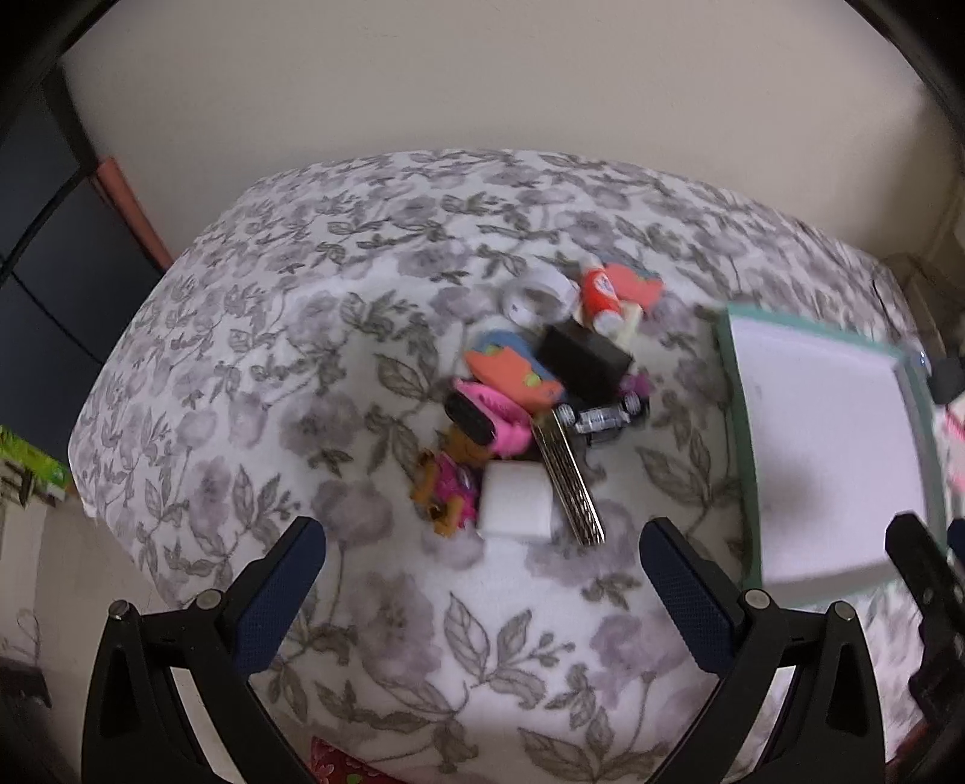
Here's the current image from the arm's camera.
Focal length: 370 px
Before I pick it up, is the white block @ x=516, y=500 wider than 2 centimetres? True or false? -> True.
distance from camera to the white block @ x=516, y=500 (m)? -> Roughly 0.204 metres.
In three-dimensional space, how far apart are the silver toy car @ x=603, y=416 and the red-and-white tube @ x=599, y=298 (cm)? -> Roughly 8.6 centimetres.
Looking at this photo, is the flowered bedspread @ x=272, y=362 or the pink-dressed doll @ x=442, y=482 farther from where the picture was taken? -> The flowered bedspread.
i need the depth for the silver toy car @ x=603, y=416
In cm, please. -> Roughly 21.7 centimetres.
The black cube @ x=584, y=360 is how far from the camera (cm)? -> Roughly 21.1 centimetres.
